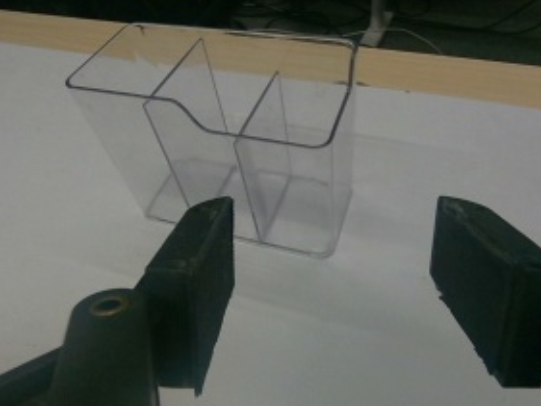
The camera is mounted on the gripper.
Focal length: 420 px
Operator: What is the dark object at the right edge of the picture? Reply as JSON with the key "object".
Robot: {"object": "gripper finger"}
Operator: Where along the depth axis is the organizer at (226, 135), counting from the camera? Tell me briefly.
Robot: Looks like 18.0 cm.
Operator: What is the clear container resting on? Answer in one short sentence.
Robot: The clear container is resting on a white surface.
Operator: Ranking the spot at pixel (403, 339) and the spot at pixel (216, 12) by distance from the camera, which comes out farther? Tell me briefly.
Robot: The spot at pixel (216, 12) lies farther out.
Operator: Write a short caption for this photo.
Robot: Robot gripper facing an empty divided clear plastic organizer
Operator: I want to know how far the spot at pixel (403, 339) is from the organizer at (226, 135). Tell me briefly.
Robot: Around 12.9 cm.
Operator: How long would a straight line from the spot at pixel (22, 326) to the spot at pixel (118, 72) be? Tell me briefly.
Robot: Best guess: 14.7 cm.
